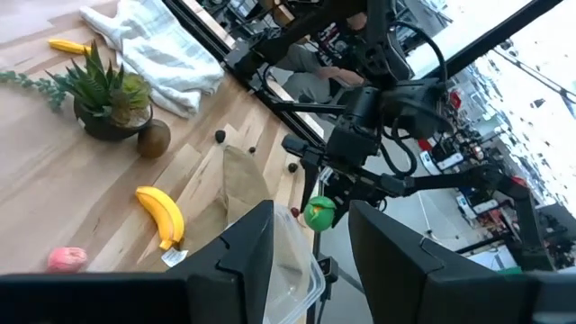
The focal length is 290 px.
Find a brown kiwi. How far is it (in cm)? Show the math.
Position in the image: (155, 134)
Edge pixels: (140, 153), (167, 126)
Size in the image = √((167 − 140)² + (153 − 126)²) = 38 px
Physical size ≈ 6.1 cm
Distance from the camera = focal length × physical size / size in the image = 290 × 6.1 / 38 = 46.6 cm
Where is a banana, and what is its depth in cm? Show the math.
Position in the image: (157, 202)
Edge pixels: (150, 186), (176, 241)
Size in the image = √((176 − 150)² + (241 − 186)²) = 61 px
Physical size ≈ 8.9 cm
Distance from the camera = focal length × physical size / size in the image = 290 × 8.9 / 61 = 42.3 cm
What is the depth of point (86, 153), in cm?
40.8
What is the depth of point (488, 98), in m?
4.774
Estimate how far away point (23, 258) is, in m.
0.301
